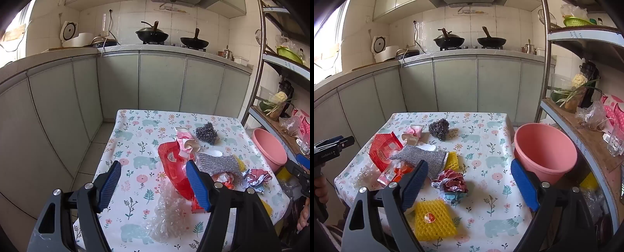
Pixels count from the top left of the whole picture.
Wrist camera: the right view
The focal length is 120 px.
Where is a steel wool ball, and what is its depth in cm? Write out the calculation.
Position in the image: (439, 126)
Edge pixels: (434, 137), (445, 118)
Span in pixels = sqrt((445 - 434)**2 + (137 - 118)**2) = 22 px
Actual span ~ 6.8 cm
Distance = focal length * actual span / span in pixels = 120 * 6.8 / 22 = 37.1 cm
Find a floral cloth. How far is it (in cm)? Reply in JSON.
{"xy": [488, 194], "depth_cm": 20.6}
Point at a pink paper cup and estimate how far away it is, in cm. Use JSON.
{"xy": [416, 130], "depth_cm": 35.7}
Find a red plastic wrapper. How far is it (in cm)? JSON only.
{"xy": [384, 151], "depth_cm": 24.0}
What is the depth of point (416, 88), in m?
1.05
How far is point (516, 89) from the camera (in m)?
1.01
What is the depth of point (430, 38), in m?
1.21
